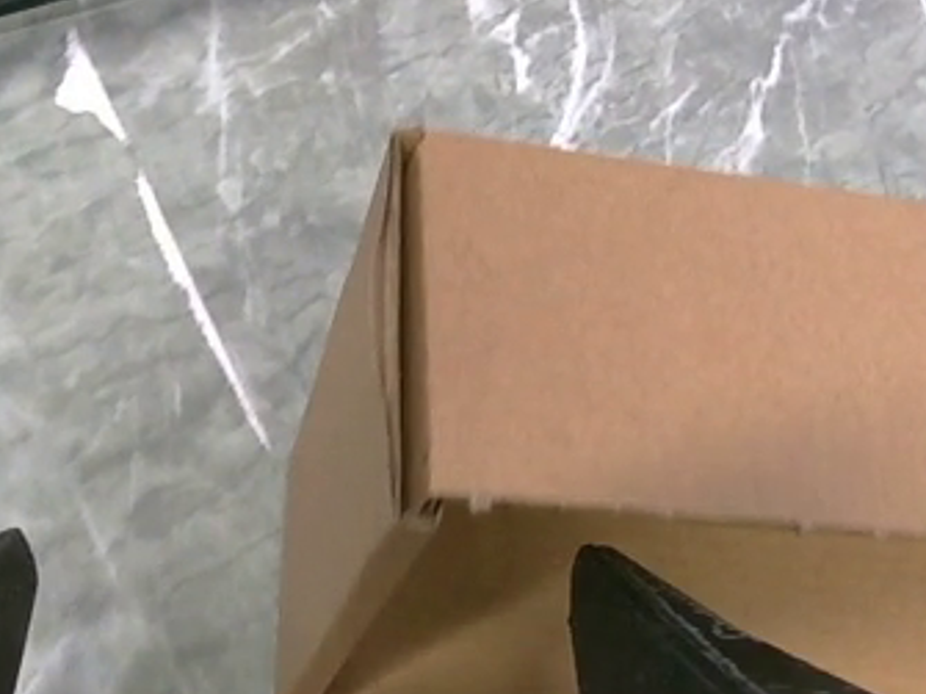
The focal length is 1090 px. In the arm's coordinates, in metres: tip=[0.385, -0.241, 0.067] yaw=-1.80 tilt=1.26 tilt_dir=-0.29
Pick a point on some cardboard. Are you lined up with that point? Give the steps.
Cardboard: pixel (905, 432)
Where the gripper would land if lowered straight down: (296, 566)
Offset right in the picture ≈ 0.061 m
Offset up in the picture ≈ 0.007 m
Picture right, in the arm's axes = (cos(yaw), sin(yaw)) = (cos(-1.80), sin(-1.80)) = (-0.227, -0.974)
Picture up, in the arm's axes = (-sin(yaw), cos(yaw)) = (0.974, -0.227)
Move = offset right × picture right + offset up × picture up = 0.061 × (-0.227, -0.974) + 0.007 × (0.974, -0.227) = (-0.007, -0.061) m
New position = tip + move = (0.385, -0.241) + (-0.007, -0.061) = (0.378, -0.302) m
Length of the move = √((-0.007)² + (-0.061)²) = 0.061 m
Lined up (within 0.02 m)? 0.061 ≥ 0.02, so no
